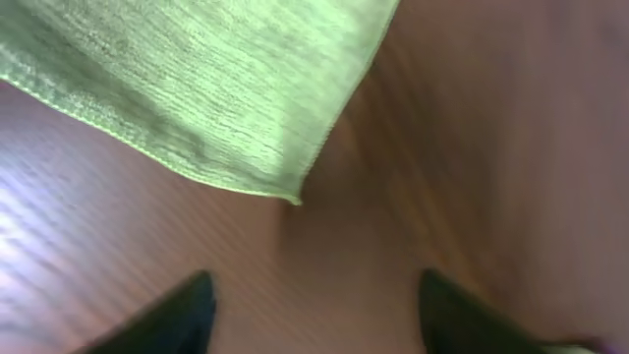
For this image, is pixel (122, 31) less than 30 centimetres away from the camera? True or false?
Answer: True.
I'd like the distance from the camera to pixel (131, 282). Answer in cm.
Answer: 16.4 centimetres.
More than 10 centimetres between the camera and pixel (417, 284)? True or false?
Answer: True.
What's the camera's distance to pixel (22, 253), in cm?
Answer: 14.6 centimetres.
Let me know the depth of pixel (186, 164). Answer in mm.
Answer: 163 millimetres.
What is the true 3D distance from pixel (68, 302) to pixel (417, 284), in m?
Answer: 0.211 metres.
